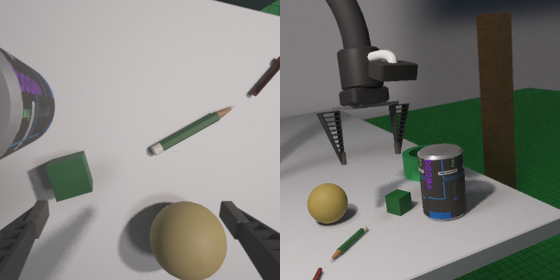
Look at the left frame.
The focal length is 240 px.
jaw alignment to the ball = right 4.6 cm; down 5.7 cm
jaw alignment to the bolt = right 14.7 cm; up 7.5 cm
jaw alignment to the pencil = right 6.0 cm; up 1.4 cm
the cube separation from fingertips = 8.8 cm
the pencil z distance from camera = 23.1 cm
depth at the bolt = 23.3 cm
